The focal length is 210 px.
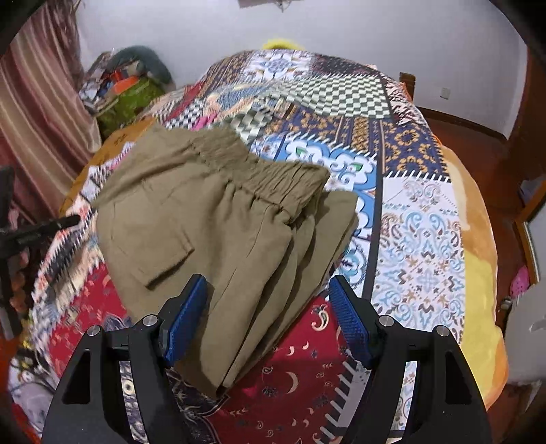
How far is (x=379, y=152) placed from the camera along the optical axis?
9.94 inches

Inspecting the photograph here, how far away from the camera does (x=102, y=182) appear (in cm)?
37.5

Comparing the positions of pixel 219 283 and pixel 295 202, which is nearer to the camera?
pixel 219 283

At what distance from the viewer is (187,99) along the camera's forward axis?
0.54 m

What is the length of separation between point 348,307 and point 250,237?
0.269 ft

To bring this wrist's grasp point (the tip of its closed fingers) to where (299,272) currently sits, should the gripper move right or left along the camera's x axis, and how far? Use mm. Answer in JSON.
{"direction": "right", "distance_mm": 22}

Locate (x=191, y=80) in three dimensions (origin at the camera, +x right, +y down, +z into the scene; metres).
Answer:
(-0.599, -1.164, 1.305)

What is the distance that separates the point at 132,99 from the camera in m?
1.10

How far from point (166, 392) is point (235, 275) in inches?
3.53

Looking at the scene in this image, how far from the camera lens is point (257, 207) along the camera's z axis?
0.521ft

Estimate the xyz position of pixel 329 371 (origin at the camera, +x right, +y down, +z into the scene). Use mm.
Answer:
(43, 98, 114)

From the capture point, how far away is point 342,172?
24.1cm

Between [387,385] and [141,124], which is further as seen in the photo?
[141,124]

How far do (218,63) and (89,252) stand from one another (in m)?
0.74

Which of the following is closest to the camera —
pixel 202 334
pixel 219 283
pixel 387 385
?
pixel 387 385

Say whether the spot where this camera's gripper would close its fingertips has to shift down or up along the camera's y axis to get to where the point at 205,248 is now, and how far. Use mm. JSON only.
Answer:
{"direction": "up", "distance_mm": 22}

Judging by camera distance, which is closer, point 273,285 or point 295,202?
point 273,285

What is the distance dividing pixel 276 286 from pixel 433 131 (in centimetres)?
169.5

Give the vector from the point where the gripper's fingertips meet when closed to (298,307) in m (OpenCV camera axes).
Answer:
(0.020, 0.017, 0.002)

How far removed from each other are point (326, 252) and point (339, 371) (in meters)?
0.09

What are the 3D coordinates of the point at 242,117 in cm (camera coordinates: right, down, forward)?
(-4.0, -18.0, 31.4)

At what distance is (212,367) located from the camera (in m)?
0.10

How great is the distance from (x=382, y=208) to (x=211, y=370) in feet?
0.71

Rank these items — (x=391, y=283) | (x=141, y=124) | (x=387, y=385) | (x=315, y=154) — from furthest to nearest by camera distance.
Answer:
(x=141, y=124) → (x=315, y=154) → (x=391, y=283) → (x=387, y=385)

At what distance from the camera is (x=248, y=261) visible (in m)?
0.13

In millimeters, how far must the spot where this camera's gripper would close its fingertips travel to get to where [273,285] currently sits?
3

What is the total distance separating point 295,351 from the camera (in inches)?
4.89
